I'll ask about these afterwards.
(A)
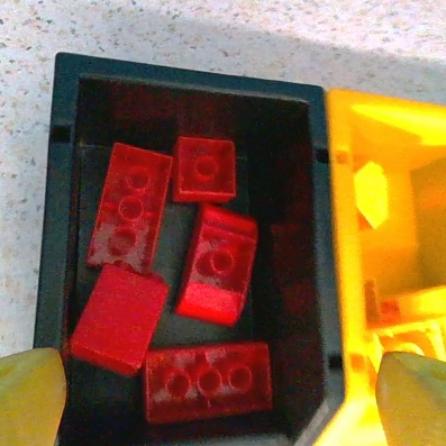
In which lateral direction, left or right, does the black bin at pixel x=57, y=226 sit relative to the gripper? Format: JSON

{"result": "left"}

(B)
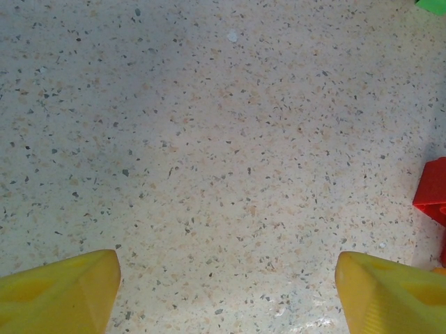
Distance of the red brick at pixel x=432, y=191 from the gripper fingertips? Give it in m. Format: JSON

{"result_m": 0.171}

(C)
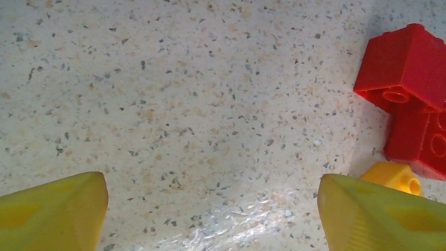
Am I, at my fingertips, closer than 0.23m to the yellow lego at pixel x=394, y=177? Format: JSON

{"result": true}

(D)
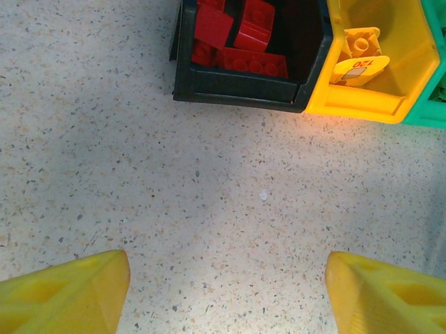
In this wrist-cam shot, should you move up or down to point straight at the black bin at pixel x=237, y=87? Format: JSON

{"result": "up"}

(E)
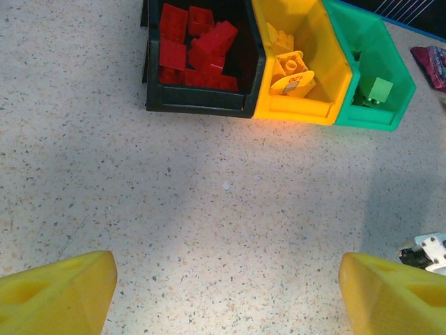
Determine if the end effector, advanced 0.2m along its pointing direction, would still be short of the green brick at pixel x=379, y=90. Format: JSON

{"result": true}

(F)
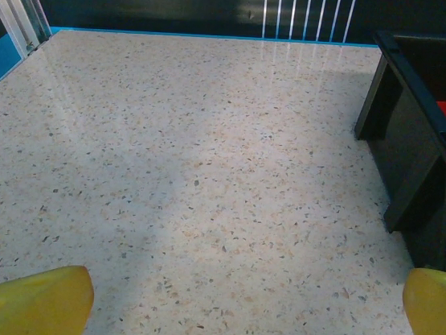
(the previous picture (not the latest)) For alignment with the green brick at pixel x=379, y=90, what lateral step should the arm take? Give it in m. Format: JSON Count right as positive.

{"right_m": 0.217}

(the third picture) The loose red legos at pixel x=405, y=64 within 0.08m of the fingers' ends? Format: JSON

{"result": false}

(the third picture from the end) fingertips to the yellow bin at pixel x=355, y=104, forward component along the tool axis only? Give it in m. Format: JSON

{"result_m": 0.195}

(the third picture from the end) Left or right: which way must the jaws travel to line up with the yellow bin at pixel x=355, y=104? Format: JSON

{"result": "right"}

